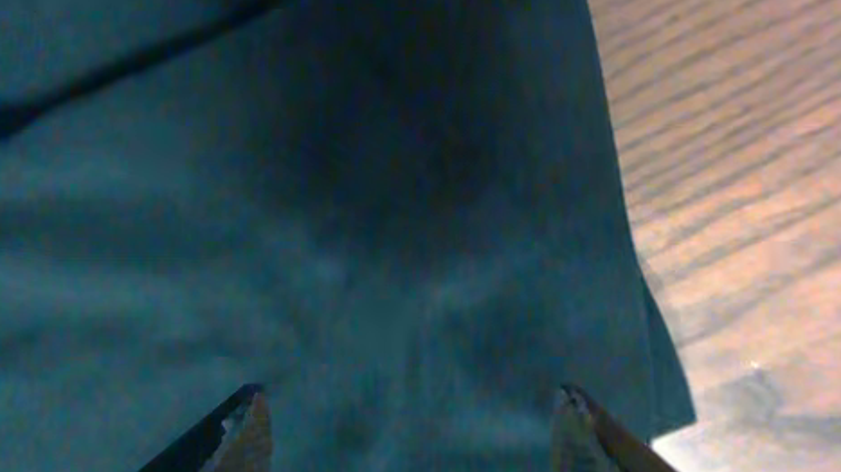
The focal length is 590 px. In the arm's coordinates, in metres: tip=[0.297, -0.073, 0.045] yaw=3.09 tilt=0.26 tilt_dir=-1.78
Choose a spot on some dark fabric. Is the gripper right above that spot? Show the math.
Dark fabric: pixel (229, 168)
Spot straight below the gripper: (402, 320)
Error right in the picture ≈ -0.042 m
Error up in the picture ≈ 0.038 m
Picture right, in the arm's axes = (cos(yaw), sin(yaw)) = (cos(3.09), sin(3.09)) = (-0.999, 0.052)
Picture up, in the arm's axes = (-sin(yaw), cos(yaw)) = (-0.052, -0.999)
Move = error right × picture right + error up × picture up = -0.042 × (-0.999, 0.052) + 0.038 × (-0.052, -0.999) = (0.040, -0.040) m
Target = tip + move = (0.297, -0.073) + (0.040, -0.040) = (0.337, -0.113) m
Distance to move = √(0.040² + (-0.040)²) = 0.057 m
Lined up (within 0.02 m)? 0.057 ≥ 0.02, so no
